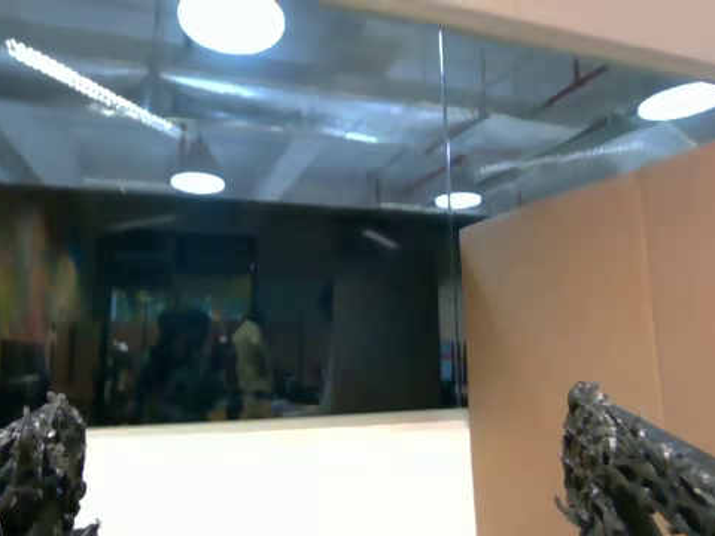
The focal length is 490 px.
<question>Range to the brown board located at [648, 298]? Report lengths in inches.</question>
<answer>Somewhere near 25.8 inches.</answer>
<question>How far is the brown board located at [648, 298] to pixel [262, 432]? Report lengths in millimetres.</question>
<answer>Just about 640 millimetres.</answer>
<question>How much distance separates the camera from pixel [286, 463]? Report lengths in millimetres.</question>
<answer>871 millimetres, roughly.</answer>
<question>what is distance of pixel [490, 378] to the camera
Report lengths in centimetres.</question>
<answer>The camera is 93.9 centimetres from pixel [490, 378].</answer>
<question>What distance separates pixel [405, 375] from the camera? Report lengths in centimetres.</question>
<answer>Somewhere near 109.8 centimetres.</answer>
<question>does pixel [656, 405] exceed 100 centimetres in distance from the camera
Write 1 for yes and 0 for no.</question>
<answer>0</answer>
